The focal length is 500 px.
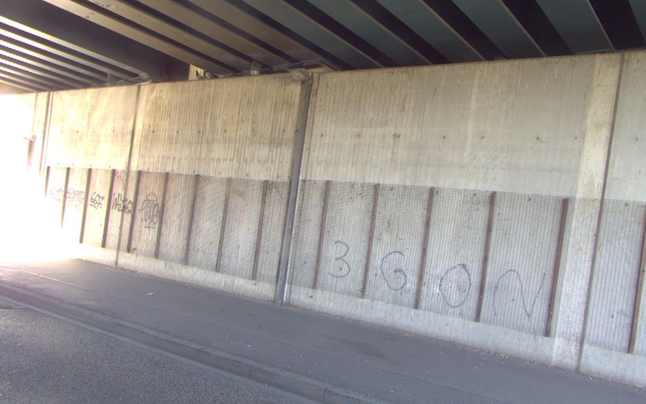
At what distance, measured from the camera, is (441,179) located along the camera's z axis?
27.4 ft

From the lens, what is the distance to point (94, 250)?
1358cm

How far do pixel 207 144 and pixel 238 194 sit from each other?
1544 millimetres

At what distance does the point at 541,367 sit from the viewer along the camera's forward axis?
22.1 feet

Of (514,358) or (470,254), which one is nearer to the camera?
(514,358)

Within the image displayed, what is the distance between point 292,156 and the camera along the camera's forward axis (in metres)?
10.2

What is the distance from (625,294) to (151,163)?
10580 millimetres

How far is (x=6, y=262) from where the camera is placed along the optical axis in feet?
38.5

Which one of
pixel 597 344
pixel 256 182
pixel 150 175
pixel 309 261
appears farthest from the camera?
pixel 150 175

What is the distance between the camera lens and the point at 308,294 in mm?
9514

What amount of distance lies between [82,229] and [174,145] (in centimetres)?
400

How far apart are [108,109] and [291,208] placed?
22.9 feet

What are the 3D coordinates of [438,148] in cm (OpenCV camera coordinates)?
(197, -86, 846)

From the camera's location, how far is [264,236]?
10.3 meters

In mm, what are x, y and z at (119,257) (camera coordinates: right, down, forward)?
(-5235, 1384, 12999)

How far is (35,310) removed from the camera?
772cm

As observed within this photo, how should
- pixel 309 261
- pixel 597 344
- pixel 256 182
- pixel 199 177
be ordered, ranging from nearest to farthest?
pixel 597 344 → pixel 309 261 → pixel 256 182 → pixel 199 177

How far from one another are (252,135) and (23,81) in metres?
10.7

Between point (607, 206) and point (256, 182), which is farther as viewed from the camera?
point (256, 182)

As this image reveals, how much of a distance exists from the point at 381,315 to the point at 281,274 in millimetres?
2258

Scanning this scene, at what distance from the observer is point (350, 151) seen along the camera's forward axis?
9405 millimetres

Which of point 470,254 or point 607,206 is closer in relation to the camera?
point 607,206

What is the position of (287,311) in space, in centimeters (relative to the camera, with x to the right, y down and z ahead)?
(-66, 198, 927)
